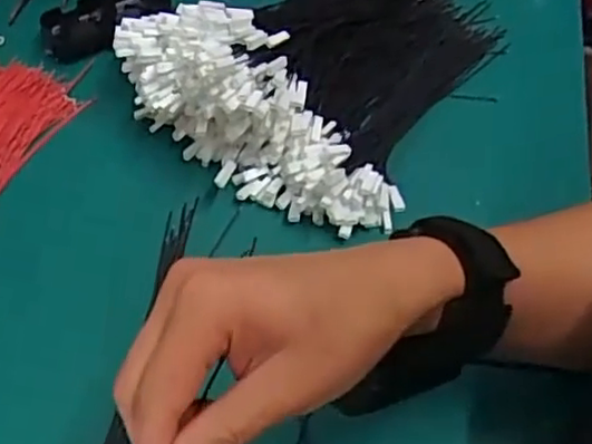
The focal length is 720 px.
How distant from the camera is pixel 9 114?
0.53m

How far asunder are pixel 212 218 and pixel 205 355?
0.815 ft

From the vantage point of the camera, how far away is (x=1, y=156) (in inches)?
20.16

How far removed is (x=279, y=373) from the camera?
27.0 centimetres

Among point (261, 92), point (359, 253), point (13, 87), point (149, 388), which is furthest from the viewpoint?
point (13, 87)

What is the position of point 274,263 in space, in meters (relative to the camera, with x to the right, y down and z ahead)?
(-0.010, 0.016, 0.291)

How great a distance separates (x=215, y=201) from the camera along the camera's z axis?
506 mm

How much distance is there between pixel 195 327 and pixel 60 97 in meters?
0.35

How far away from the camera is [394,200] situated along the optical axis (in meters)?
0.51

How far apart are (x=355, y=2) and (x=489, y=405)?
1.089ft

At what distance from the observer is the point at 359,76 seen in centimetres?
55.6

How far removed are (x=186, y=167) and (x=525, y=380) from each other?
0.25 m

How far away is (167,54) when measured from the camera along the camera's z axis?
1.579 feet

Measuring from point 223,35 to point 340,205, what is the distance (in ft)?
0.45

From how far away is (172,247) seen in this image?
48.1 cm

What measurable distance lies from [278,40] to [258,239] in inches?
5.48

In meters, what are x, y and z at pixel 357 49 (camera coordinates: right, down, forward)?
(0.045, -0.133, 0.561)

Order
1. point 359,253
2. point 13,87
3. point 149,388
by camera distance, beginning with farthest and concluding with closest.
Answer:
1. point 13,87
2. point 359,253
3. point 149,388

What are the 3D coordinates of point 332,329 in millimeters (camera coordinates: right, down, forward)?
(12, 39, 277)

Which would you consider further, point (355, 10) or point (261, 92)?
point (355, 10)

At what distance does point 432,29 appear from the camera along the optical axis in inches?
24.22

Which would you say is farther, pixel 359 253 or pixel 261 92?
pixel 261 92

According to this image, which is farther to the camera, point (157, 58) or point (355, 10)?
point (355, 10)
